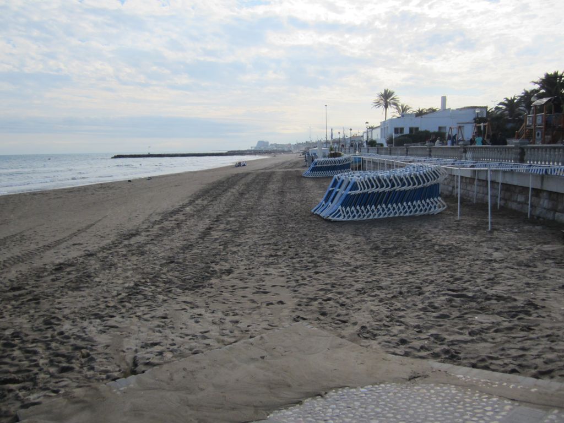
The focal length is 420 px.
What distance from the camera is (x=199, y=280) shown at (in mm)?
6773

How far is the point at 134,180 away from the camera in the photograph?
34750mm

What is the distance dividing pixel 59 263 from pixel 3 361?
4322 millimetres

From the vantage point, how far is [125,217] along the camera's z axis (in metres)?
14.1

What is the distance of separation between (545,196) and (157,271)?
358 inches

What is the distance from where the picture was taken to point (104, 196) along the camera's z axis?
2258 cm

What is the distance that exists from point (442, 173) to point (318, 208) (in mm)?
3819

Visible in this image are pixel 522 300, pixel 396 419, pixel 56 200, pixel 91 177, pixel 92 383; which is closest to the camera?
pixel 396 419

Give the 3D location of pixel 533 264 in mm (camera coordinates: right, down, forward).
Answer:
(4003, 837, 6738)

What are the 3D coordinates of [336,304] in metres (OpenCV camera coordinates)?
(0.70, 1.19, 5.45)

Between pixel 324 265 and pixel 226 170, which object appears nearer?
pixel 324 265

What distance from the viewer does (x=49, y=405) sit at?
3396 millimetres

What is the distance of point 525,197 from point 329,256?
21.5 ft

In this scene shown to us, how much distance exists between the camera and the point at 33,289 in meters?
6.59

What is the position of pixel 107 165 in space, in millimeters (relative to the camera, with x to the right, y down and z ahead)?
(-32643, -8612, 79250)

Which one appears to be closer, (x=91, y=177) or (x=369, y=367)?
(x=369, y=367)

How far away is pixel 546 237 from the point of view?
853cm

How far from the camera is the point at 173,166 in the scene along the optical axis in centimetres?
7000

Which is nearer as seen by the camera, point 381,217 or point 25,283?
point 25,283

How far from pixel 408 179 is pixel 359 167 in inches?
929

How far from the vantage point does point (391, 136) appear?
5541cm

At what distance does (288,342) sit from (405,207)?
27.9 feet

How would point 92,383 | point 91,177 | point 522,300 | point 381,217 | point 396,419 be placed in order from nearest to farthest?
point 396,419
point 92,383
point 522,300
point 381,217
point 91,177
